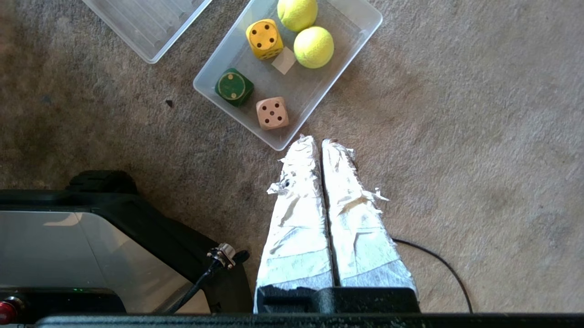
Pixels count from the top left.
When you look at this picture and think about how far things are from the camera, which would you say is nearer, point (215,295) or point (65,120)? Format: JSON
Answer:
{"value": "point (215,295)"}
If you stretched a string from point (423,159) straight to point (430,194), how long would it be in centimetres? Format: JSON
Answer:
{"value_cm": 7.4}
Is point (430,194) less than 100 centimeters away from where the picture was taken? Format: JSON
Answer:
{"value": true}
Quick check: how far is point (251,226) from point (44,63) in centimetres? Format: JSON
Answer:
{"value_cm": 49.3}
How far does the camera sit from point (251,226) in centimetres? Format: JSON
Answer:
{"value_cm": 59.1}
